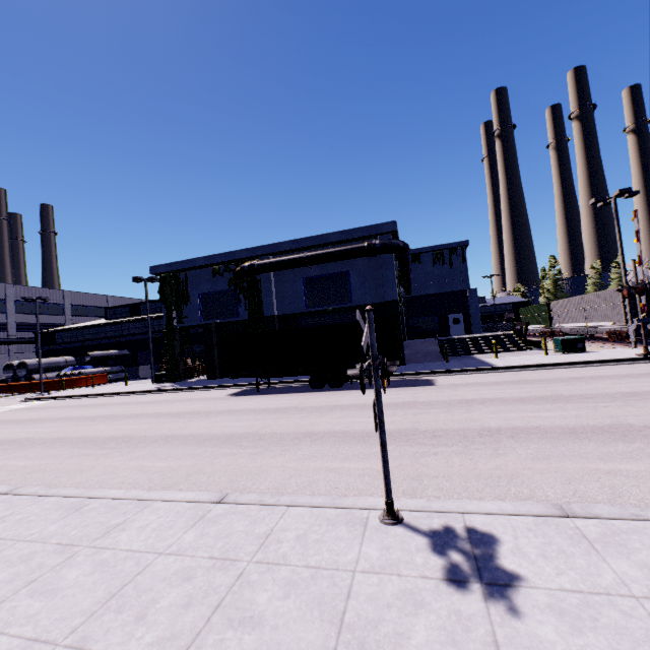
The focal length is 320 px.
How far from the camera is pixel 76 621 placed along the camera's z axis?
3.20 m

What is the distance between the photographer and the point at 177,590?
11.4ft

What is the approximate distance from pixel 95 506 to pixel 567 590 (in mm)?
6850

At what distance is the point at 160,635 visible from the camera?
294 centimetres

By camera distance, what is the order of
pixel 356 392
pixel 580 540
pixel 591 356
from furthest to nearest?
pixel 591 356
pixel 356 392
pixel 580 540

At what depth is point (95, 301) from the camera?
2347 inches

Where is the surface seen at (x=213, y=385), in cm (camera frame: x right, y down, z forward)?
(-797, 433, 2330)

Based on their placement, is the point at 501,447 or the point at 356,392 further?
the point at 356,392

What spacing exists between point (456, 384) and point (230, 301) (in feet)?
66.3

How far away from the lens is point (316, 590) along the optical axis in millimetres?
3283

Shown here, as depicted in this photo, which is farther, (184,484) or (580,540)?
(184,484)

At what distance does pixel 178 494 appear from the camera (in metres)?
5.81

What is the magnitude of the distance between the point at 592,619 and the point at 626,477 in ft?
12.8

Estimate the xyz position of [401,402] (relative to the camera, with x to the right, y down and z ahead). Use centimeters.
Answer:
(303, 307, 1283)

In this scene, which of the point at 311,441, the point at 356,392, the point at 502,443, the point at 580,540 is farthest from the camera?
the point at 356,392

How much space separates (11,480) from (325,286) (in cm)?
2100

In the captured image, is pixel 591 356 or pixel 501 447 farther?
pixel 591 356

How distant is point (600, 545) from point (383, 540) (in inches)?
91.6

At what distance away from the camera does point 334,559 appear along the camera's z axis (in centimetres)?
372

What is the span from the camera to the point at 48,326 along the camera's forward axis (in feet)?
169

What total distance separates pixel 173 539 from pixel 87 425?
13457mm

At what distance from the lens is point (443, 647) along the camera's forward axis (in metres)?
2.57

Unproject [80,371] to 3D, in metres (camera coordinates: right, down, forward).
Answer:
(-27.97, 5.29, 37.22)
